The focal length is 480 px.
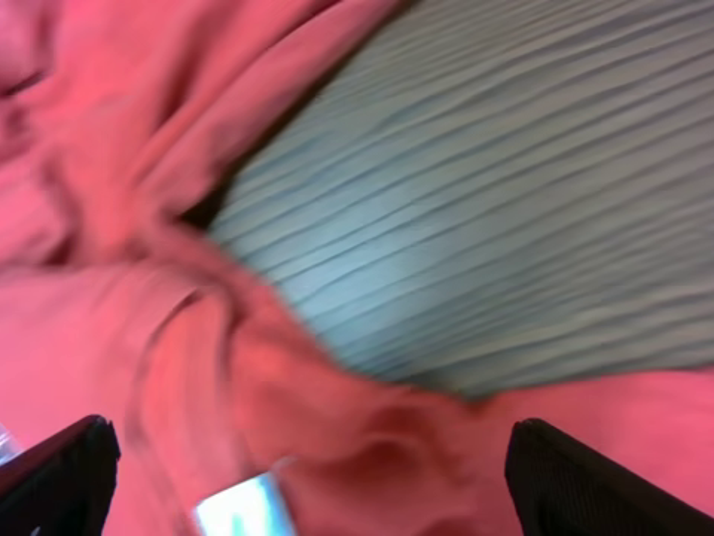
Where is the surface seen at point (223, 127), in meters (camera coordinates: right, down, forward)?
(-0.068, -0.072, 0.240)

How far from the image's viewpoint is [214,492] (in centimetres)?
20.5

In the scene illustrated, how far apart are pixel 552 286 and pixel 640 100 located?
0.095m

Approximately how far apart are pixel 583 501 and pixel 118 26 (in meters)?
0.292

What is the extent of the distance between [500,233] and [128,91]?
20.3 cm

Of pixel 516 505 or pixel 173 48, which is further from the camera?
pixel 173 48

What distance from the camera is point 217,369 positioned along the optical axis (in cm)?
21.1

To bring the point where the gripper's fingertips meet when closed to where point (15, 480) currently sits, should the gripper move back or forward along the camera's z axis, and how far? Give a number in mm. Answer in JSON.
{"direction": "back", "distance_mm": 33}

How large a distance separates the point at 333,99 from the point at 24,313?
19.3 cm

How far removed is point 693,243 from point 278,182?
187 millimetres

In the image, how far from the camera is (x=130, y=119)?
0.244 metres

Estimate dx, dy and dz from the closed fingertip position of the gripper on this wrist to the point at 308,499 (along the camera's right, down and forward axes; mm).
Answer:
(-11, 63, 106)

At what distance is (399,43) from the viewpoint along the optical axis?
0.241 metres

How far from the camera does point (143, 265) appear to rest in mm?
230

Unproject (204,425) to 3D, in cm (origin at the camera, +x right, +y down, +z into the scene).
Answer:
(-6.9, 7.1, 21.3)

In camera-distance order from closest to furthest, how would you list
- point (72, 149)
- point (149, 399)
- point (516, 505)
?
point (516, 505) < point (149, 399) < point (72, 149)

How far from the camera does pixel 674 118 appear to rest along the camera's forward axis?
230mm

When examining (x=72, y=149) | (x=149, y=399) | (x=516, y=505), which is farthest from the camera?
(x=72, y=149)

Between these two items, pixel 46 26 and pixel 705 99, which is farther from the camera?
pixel 46 26

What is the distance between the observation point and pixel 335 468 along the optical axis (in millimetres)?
204

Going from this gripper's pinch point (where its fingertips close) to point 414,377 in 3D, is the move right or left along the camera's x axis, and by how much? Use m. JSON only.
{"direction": "right", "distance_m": 0.035}

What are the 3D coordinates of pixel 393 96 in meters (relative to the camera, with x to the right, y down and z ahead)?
(0.017, -0.084, 0.238)

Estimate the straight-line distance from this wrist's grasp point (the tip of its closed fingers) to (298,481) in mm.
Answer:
122

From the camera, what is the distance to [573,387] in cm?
21.8

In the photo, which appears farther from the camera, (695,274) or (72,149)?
(72,149)

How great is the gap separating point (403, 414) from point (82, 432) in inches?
5.93

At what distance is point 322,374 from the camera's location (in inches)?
8.37
